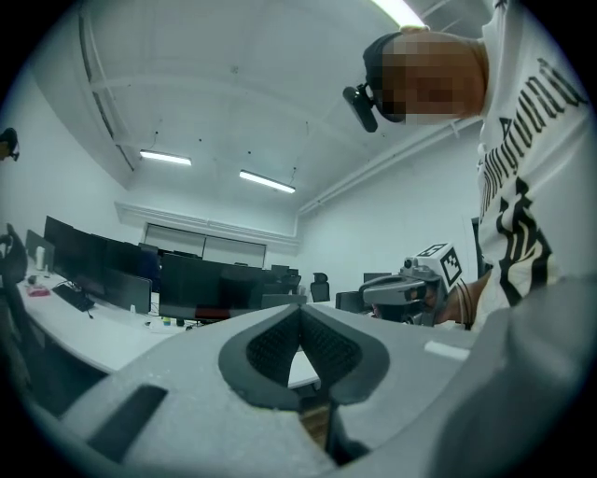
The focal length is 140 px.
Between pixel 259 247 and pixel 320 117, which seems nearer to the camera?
pixel 320 117

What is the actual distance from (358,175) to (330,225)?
1.407 m

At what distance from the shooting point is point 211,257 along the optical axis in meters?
3.553

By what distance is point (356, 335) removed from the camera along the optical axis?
0.066 meters

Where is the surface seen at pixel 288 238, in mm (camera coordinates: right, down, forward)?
(-313, 44, 4205)

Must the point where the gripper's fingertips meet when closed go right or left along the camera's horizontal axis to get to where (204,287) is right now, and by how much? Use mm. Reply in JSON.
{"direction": "left", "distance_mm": 557}

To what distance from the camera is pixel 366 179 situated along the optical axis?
8.666 feet

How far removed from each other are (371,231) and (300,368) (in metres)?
2.400

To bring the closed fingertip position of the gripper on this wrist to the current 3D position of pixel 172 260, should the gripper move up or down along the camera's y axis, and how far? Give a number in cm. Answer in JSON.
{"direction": "down", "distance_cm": 7.5}

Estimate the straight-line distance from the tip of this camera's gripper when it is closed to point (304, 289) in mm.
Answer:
4056

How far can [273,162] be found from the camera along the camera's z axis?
2982 mm

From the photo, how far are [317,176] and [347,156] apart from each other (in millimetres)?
949

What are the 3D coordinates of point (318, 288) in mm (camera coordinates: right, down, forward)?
(315, 829, 2198)

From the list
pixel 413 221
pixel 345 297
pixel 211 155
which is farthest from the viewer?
pixel 211 155

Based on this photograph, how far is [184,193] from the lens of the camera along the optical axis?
3.180 metres

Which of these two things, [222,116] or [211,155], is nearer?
[222,116]

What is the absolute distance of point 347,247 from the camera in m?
2.835

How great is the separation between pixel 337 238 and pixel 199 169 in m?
3.951

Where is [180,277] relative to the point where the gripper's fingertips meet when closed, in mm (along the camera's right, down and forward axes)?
(-677, 177, 531)

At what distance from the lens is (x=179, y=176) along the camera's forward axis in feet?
10.187

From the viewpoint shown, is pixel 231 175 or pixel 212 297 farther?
pixel 231 175

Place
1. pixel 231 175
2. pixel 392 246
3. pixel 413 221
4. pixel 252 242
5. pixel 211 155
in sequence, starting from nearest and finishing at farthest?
1. pixel 413 221
2. pixel 392 246
3. pixel 211 155
4. pixel 231 175
5. pixel 252 242

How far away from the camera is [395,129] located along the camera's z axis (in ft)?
5.643

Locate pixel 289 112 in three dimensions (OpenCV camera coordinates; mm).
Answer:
(-151, -1982, 1806)

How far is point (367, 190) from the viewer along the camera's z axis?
2592 mm

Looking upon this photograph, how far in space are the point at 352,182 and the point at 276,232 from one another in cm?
240.0

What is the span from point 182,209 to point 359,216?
4425 millimetres
